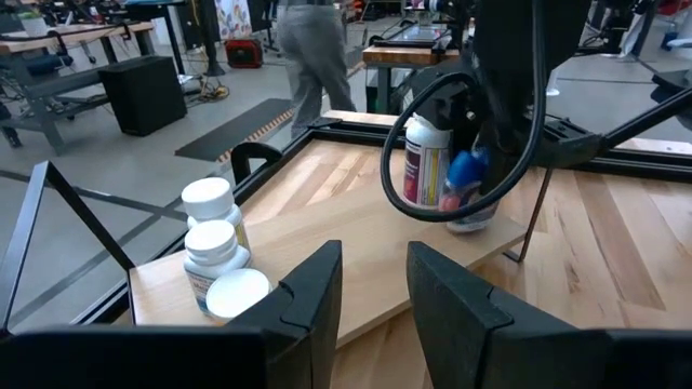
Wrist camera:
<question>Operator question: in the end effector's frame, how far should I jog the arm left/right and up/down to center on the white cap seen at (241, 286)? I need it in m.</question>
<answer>The gripper should go 0.090m left and 0.096m down.</answer>
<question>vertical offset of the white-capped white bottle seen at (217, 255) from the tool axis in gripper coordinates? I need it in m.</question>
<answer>Shift 0.082m down.</answer>
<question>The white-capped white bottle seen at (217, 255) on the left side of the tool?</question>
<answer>Yes.</answer>
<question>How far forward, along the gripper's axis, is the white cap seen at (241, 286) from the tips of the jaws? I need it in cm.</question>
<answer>Something like 12.5cm.</answer>
